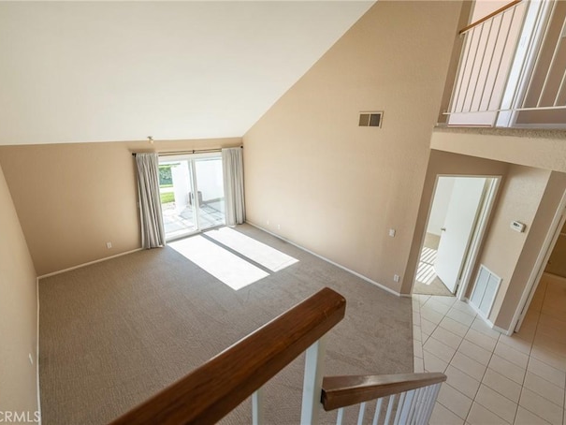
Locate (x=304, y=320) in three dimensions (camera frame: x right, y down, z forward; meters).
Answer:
(0.04, 0.21, 0.52)

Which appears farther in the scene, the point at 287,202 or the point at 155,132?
the point at 287,202

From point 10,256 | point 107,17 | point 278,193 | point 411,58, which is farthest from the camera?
point 278,193

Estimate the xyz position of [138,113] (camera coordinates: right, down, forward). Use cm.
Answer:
(-228, -156, 410)

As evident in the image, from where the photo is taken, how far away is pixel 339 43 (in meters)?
4.04

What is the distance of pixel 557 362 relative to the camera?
3172 millimetres

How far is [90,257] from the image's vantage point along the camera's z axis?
499cm

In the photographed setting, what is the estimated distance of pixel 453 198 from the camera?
4540 millimetres

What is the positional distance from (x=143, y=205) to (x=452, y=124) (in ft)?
18.0

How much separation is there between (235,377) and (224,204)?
652 cm

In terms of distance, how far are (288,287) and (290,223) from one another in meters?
1.79

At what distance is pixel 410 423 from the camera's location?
58.5 inches

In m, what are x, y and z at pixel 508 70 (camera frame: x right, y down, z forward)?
(2.04, -1.28, 2.36)

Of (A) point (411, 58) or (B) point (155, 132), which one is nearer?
(A) point (411, 58)

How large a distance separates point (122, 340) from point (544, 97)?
240 inches

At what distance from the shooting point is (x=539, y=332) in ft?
11.8

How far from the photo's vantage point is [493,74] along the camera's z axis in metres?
3.35

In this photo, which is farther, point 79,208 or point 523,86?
point 79,208

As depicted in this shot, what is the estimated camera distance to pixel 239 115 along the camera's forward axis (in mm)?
5371

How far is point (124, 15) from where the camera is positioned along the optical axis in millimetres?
2453

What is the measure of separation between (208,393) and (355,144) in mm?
4311

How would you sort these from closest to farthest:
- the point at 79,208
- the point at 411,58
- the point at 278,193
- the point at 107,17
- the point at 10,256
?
the point at 107,17
the point at 10,256
the point at 411,58
the point at 79,208
the point at 278,193

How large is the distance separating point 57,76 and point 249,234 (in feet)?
14.6
